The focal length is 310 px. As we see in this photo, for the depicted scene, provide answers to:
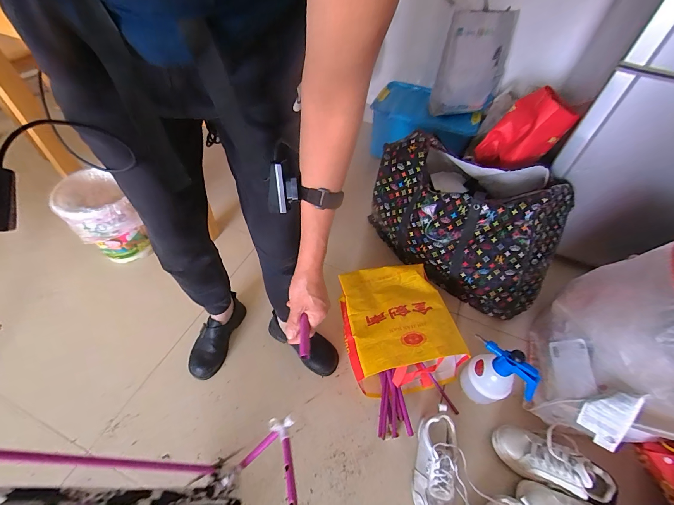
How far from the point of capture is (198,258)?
642 millimetres

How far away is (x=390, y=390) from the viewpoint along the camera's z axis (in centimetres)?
89.8

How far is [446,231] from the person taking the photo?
993 mm

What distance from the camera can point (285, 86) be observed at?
0.470 m

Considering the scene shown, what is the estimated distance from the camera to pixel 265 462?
783 millimetres

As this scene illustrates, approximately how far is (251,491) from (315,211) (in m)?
0.748

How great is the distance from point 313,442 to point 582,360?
2.459 feet

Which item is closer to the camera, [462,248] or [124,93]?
[124,93]

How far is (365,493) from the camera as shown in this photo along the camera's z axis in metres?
0.768

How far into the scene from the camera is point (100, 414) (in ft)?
3.037

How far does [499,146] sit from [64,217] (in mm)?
1554

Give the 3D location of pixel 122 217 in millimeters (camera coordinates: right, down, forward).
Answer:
(-724, -118, 1035)

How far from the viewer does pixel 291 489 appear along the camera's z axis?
0.518m

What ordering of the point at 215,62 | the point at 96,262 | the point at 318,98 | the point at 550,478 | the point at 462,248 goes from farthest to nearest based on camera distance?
the point at 96,262
the point at 462,248
the point at 550,478
the point at 215,62
the point at 318,98

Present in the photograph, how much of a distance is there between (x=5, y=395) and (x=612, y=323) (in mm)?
1617

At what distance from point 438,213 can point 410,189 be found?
0.437 feet

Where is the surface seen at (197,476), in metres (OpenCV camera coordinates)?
(-0.272, 0.437, 0.599)

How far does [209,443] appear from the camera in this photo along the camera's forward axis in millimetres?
813

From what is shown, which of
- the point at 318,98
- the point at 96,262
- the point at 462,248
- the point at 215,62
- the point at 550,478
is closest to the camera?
the point at 318,98

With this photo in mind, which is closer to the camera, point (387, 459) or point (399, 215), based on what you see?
point (387, 459)

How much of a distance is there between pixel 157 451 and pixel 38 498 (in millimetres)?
372

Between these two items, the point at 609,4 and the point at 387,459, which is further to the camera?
the point at 609,4

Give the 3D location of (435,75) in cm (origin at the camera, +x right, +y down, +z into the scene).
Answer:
(51.0, -91.9, 159.1)
